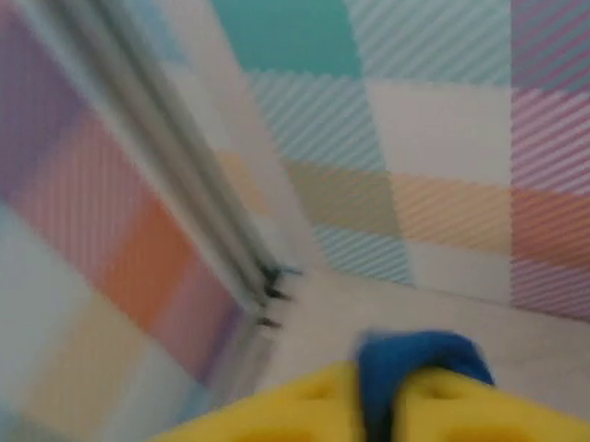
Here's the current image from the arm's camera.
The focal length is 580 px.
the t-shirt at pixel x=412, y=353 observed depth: 8 cm
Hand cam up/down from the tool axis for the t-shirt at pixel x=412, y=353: up
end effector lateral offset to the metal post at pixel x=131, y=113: left 17 cm
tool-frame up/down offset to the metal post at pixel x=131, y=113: down 7 cm
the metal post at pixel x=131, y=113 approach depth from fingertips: 32 cm
